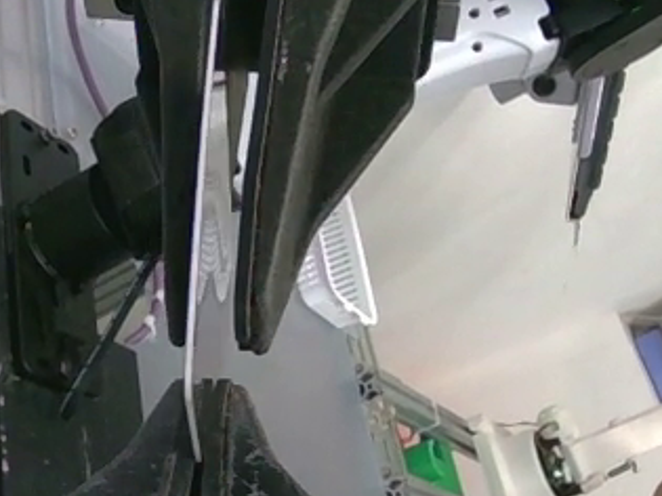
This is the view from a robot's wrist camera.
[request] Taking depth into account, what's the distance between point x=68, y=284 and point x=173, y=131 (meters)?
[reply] 0.455 meters
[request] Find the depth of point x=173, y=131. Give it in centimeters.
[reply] 13.6 centimeters
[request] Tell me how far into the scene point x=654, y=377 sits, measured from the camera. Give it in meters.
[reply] 2.519 meters
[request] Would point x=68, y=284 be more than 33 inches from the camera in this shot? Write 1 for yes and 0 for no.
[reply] 0
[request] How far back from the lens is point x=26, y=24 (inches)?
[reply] 27.0 inches
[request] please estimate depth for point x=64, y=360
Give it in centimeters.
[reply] 53.8 centimeters
